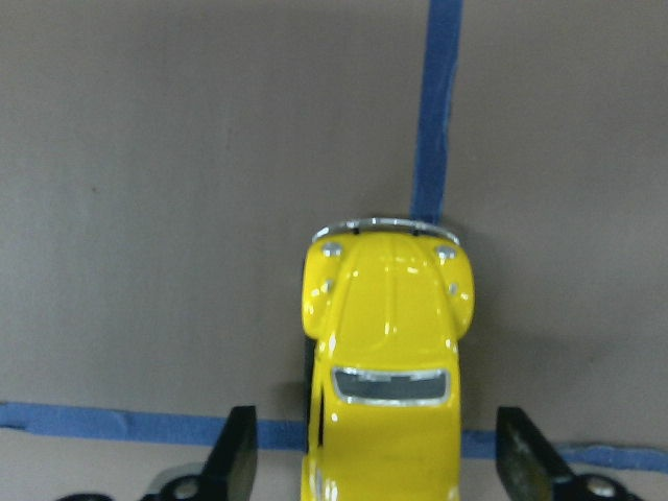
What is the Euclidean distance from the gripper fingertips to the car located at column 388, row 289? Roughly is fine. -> About 6 cm straight-line.
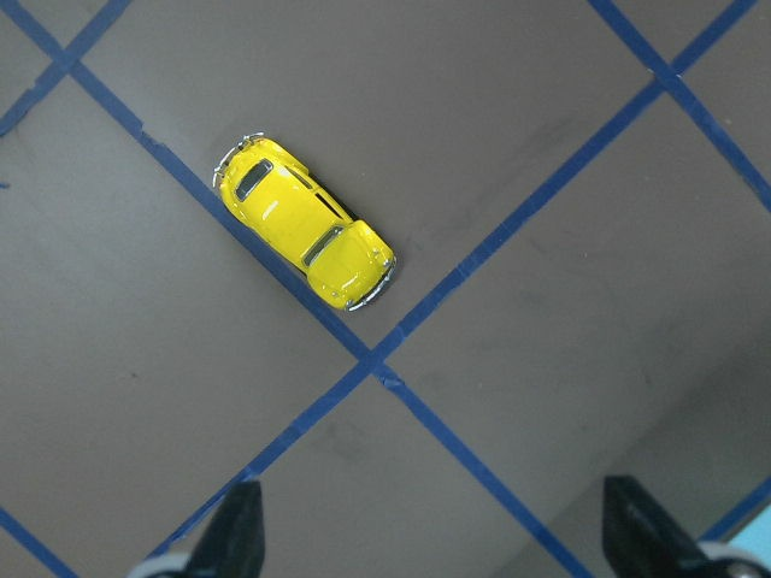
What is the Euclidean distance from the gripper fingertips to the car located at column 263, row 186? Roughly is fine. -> About 19 cm straight-line.
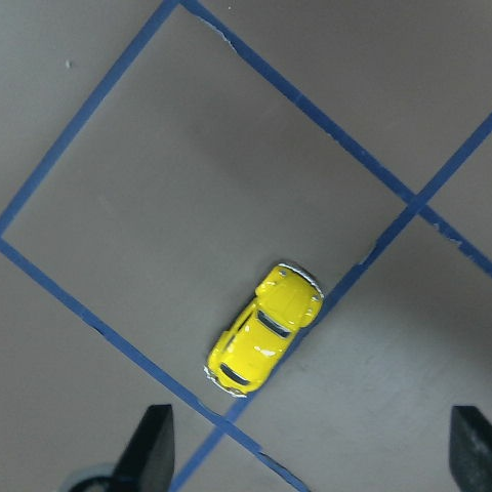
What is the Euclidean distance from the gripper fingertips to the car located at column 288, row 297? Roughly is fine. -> About 19 cm straight-line.
